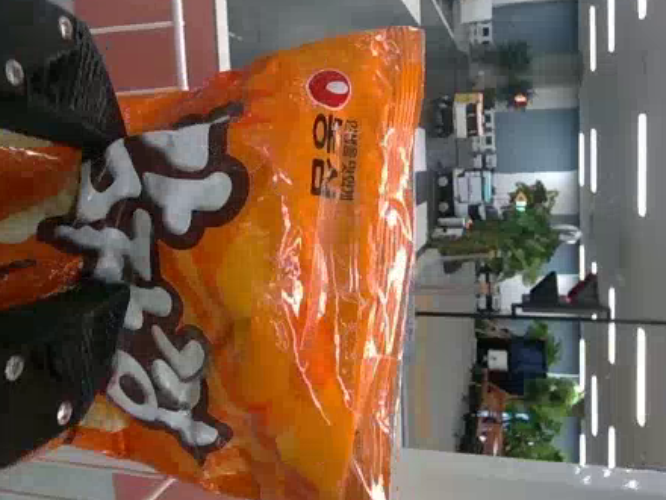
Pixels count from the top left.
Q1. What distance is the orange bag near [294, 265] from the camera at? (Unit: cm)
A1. 14.5 cm

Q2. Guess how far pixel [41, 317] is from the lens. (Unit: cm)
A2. 13.5 cm

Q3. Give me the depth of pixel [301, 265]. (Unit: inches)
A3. 5.8 in

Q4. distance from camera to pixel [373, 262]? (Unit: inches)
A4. 6.3 in

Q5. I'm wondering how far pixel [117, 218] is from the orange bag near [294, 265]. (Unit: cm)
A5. 4.8 cm

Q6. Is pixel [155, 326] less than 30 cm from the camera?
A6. yes

